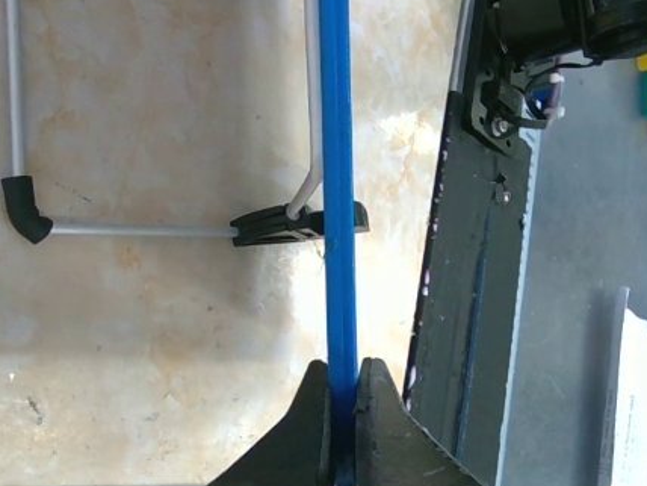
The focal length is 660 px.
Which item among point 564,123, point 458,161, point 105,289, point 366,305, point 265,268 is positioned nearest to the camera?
point 105,289

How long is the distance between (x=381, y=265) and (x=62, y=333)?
20.4 centimetres

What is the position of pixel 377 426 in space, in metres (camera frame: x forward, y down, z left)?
(0.100, 0.028, -0.008)

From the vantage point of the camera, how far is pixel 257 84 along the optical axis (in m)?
0.35

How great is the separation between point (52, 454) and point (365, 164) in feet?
0.78

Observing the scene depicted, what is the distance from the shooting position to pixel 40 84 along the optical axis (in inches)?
10.38

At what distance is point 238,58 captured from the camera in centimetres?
33.7

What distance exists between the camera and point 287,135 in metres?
0.36

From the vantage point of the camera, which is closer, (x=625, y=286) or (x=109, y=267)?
(x=109, y=267)

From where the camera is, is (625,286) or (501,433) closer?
(501,433)

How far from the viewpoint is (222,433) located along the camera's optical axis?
312 mm

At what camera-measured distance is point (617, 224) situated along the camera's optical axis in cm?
68.4

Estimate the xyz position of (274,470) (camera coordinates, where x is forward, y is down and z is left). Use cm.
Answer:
(8.3, 2.9, 0.6)

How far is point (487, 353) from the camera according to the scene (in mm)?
483

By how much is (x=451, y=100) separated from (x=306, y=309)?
206mm

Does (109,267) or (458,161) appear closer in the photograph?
(109,267)

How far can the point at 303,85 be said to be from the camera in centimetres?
36.9

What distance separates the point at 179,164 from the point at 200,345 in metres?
0.09

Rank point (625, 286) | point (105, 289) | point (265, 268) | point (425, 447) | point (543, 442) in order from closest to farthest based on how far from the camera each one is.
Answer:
point (425, 447) < point (105, 289) < point (265, 268) < point (543, 442) < point (625, 286)

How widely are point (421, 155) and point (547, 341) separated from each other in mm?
219

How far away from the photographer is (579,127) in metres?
0.63

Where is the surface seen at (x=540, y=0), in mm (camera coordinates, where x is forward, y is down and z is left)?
(472, -172, -155)

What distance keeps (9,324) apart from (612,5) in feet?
1.31
